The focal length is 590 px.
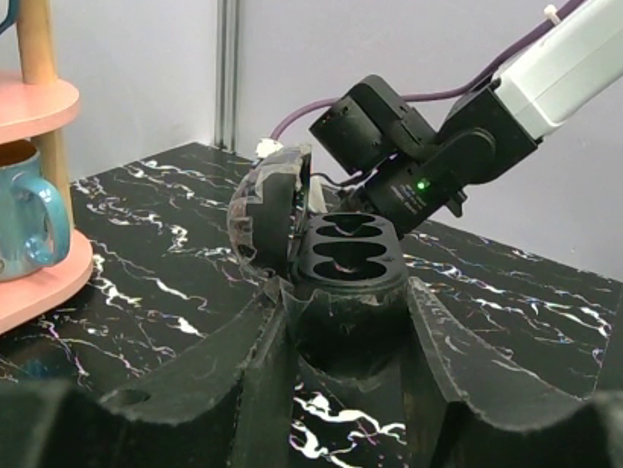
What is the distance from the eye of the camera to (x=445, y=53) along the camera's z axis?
0.803 meters

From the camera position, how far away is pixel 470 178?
1.399ft

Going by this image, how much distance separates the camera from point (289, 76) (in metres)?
0.955

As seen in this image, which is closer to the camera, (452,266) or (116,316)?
(116,316)

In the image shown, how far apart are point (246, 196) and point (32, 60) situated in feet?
1.690

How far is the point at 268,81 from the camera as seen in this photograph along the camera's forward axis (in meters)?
0.982

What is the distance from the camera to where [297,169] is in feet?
0.443

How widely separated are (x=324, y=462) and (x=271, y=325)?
14.66 inches

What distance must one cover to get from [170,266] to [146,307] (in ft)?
0.256

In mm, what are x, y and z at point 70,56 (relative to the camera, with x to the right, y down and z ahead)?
(-309, -228, 775)

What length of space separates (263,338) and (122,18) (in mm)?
821

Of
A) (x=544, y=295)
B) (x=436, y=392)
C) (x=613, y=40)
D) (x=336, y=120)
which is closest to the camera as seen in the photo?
(x=436, y=392)

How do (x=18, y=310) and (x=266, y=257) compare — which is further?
(x=18, y=310)

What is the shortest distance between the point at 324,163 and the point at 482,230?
27.0cm

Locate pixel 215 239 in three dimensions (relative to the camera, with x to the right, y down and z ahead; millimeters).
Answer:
(-116, 6, 732)

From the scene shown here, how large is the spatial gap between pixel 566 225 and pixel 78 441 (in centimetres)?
84.7

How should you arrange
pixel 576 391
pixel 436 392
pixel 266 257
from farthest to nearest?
1. pixel 576 391
2. pixel 266 257
3. pixel 436 392

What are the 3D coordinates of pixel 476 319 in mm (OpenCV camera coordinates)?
(176, 91, 623)

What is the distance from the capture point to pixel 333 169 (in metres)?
0.939

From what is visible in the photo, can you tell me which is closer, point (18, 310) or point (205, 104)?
point (18, 310)

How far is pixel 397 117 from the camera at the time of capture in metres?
0.449

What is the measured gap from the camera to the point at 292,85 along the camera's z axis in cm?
95.9

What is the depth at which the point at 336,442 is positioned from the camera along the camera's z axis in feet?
1.525
